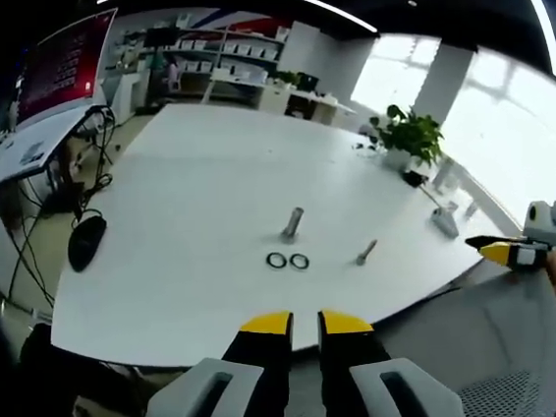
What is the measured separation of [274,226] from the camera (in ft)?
1.34

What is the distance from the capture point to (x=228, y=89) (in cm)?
451.8

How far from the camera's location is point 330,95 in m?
3.44

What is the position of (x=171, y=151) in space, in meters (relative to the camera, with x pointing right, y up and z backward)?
(-0.321, 0.169, -0.547)

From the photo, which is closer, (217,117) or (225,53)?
(217,117)

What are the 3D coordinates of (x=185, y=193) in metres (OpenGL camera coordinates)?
(-0.203, 0.035, -0.422)

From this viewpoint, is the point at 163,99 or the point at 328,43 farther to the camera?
the point at 328,43

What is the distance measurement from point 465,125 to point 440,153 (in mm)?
1713

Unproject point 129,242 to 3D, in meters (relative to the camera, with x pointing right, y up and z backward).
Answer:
(-0.260, -0.053, -0.289)

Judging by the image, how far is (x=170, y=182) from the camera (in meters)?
0.44

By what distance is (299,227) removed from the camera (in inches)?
16.67

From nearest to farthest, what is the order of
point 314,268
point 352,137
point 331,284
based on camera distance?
point 331,284, point 314,268, point 352,137

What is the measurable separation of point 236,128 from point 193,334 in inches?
30.62

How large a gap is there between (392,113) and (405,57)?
309.0 centimetres

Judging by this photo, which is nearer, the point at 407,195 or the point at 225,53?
the point at 407,195

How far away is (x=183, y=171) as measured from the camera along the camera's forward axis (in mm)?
483

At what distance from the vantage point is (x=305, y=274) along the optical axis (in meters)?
0.33

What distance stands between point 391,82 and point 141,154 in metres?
3.88

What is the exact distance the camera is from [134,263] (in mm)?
265

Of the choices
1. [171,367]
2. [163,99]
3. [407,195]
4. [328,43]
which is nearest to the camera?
[171,367]

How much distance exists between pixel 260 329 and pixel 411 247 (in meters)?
0.53

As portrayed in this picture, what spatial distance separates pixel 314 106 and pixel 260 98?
3.706 feet

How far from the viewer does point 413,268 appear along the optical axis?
1.303 ft
